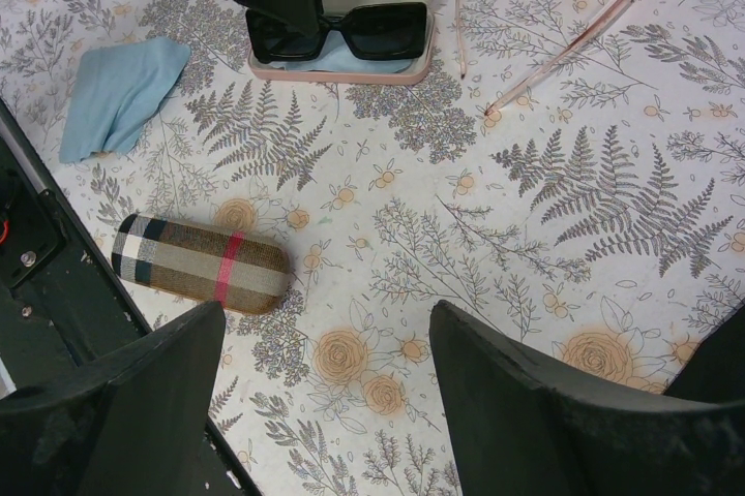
In this image, is the light-blue cloth at (129, 72) less than 80 cm from the tips of the fingers? Return a boolean. Answer: True
In this image, is the plaid case at (205, 262) less than 10 cm from the tips of the fingers? Return a boolean. Answer: False
In this image, is the pink case at (412, 74) less than 20 cm from the tips of the fingers? Return a boolean. Answer: False
